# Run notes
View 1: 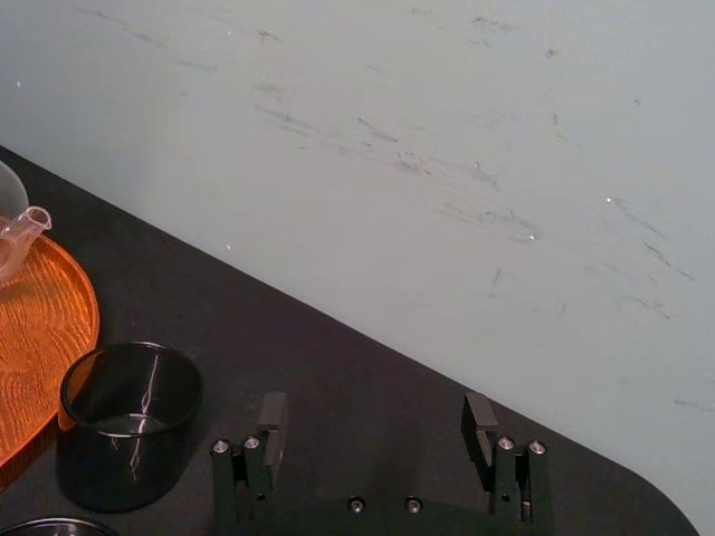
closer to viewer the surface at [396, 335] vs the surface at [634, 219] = the surface at [634, 219]
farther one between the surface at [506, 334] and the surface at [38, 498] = the surface at [506, 334]
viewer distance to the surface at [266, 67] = 39.8 cm
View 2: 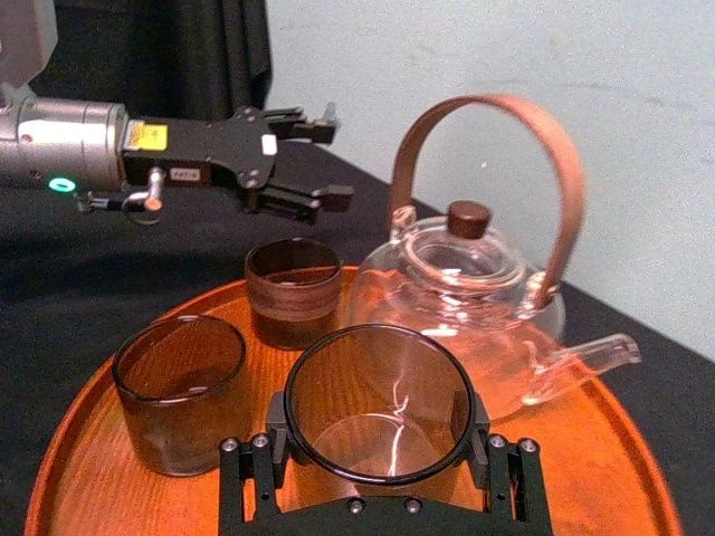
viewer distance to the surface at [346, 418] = 20.5 cm
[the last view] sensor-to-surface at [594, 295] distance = 44.8 cm
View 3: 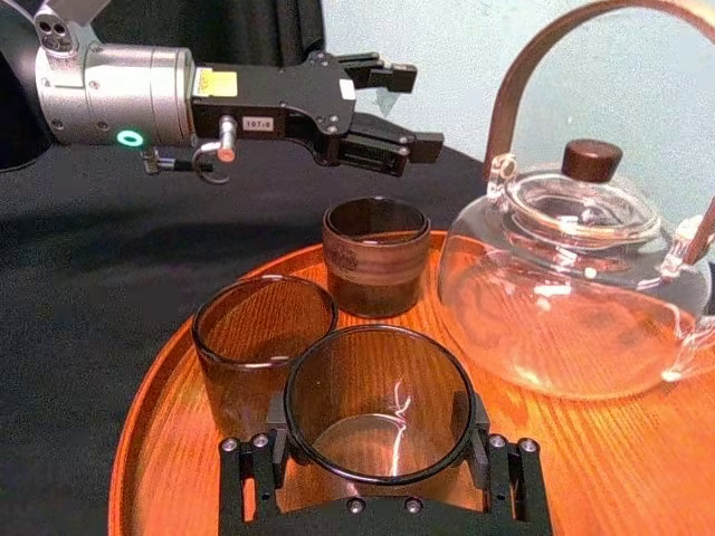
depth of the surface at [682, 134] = 38.2 cm
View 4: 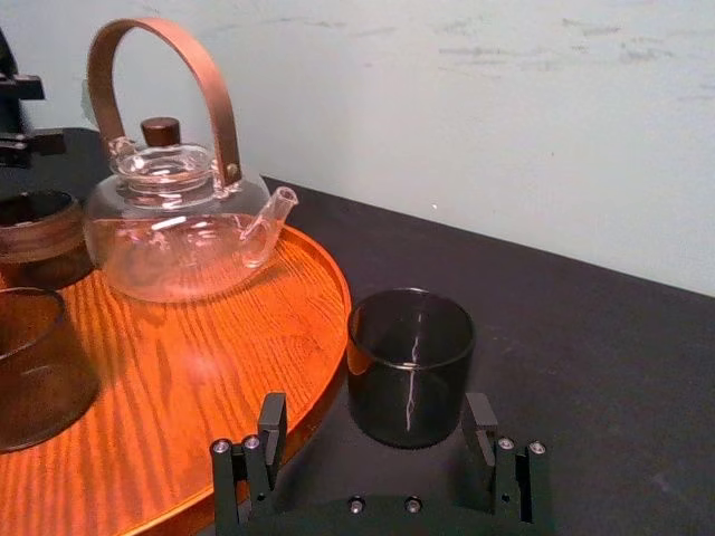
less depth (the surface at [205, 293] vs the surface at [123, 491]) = the surface at [123, 491]
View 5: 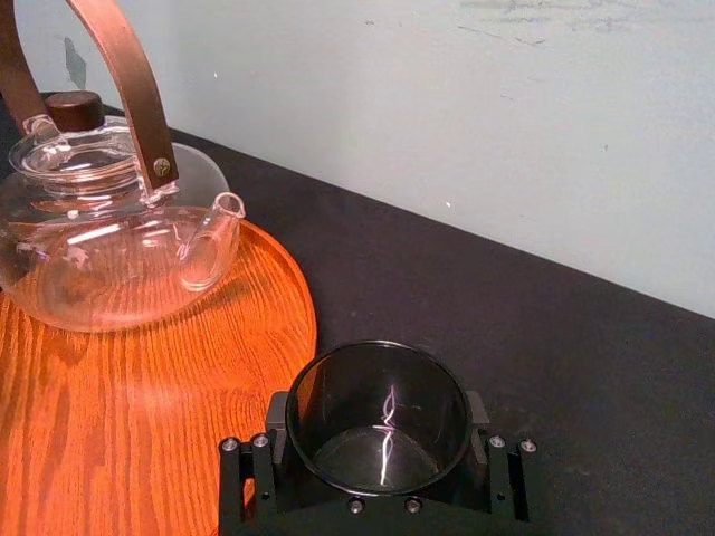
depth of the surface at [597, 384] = 24.4 cm
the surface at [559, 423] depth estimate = 22.4 cm
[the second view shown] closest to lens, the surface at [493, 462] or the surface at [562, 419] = the surface at [493, 462]
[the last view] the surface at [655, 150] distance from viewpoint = 27.1 cm
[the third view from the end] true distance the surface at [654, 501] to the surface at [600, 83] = 39.1 cm
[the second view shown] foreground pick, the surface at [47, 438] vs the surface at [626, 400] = the surface at [47, 438]
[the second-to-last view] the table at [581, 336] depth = 31.3 cm
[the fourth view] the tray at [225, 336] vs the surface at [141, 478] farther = the tray at [225, 336]
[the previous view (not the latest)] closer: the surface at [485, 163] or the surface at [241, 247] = the surface at [241, 247]
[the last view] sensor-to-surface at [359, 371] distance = 19.3 cm
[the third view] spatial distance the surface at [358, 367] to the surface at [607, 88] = 40.7 cm
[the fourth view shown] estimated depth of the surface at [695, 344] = 30.4 cm
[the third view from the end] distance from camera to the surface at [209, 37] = 90.4 cm
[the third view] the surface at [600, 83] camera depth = 43.3 cm
